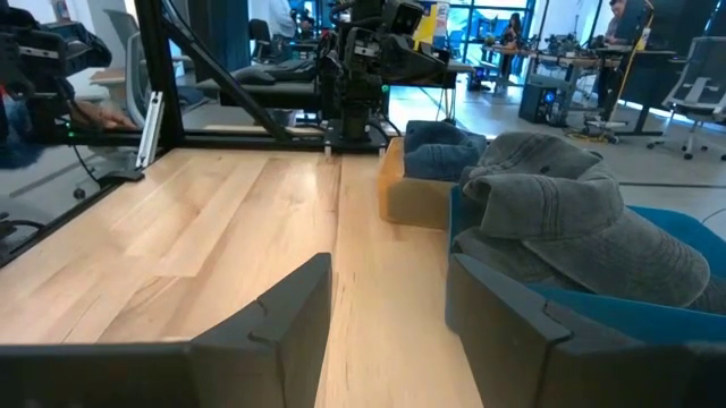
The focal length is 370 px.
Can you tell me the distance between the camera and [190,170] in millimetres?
622

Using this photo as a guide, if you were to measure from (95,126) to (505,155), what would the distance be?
29.98 inches

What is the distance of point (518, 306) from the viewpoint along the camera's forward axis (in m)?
0.072

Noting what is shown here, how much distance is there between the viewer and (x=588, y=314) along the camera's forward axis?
0.928 ft

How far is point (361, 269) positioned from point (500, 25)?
4.765 m

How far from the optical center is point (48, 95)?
645 mm

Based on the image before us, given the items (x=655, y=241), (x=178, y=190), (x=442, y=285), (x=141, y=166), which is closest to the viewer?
(x=655, y=241)

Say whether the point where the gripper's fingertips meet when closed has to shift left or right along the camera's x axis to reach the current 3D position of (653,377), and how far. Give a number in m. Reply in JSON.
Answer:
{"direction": "right", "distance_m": 0.024}

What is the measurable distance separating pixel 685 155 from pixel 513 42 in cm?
209.4

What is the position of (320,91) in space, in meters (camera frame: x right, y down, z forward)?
(-0.109, -0.299, 0.955)

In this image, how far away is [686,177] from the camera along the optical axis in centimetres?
303.8

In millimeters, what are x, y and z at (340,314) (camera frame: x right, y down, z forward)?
(-19, 98, 332)

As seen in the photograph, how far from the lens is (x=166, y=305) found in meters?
0.330

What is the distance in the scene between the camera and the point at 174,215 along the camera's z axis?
47.9 cm

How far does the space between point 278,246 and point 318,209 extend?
0.339 feet

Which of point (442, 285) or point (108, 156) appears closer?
point (442, 285)

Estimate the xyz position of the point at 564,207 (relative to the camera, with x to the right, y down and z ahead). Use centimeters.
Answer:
(15.1, 0.1, 27.3)

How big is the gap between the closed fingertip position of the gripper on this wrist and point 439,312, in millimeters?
249

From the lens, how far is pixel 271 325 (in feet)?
0.206

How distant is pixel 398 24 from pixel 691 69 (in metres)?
4.044

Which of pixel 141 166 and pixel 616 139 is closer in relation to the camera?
pixel 141 166

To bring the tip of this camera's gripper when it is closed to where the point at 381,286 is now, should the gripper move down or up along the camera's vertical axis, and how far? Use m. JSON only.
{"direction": "down", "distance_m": 0.062}

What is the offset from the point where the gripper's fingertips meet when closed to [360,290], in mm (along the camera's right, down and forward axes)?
(-13, 65, 252)

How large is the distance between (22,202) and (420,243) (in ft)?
1.741

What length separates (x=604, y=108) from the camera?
3698 millimetres

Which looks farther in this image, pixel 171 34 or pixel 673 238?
pixel 171 34

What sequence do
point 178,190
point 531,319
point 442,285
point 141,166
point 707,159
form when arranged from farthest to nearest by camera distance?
point 707,159 → point 141,166 → point 178,190 → point 442,285 → point 531,319
